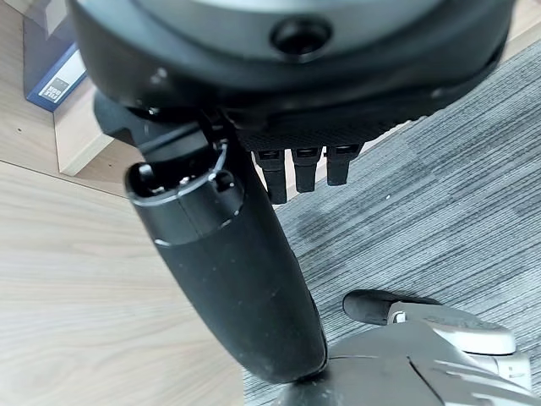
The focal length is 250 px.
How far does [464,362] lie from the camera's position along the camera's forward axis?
138 mm

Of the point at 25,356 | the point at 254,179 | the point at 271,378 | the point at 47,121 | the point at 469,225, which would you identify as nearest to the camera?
the point at 254,179

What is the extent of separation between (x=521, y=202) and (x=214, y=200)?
0.657 meters

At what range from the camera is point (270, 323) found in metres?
0.088

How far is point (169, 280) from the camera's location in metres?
0.457

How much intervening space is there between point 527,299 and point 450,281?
12.4 cm

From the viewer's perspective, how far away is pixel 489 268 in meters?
0.485

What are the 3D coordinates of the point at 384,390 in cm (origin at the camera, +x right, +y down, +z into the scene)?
(5.1, 7.8, 11.1)

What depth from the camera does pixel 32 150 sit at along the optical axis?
0.339 m

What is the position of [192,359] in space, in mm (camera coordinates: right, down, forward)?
(-135, 265, 456)

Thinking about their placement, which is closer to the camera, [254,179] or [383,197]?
[254,179]

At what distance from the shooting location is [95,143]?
0.325 meters

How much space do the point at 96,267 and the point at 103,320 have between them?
0.072 metres

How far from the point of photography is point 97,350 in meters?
0.331

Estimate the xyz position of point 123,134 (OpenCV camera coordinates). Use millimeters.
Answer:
(-36, -19, 63)

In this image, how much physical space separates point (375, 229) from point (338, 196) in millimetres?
121

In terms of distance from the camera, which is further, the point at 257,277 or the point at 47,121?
the point at 47,121

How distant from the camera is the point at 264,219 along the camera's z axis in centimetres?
7.9

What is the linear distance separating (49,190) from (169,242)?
0.373 m

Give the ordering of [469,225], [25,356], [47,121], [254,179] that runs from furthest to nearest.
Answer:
[469,225], [47,121], [25,356], [254,179]

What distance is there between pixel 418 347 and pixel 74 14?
206mm

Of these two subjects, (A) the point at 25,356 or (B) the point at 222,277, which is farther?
(A) the point at 25,356

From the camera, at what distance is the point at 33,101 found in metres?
0.365
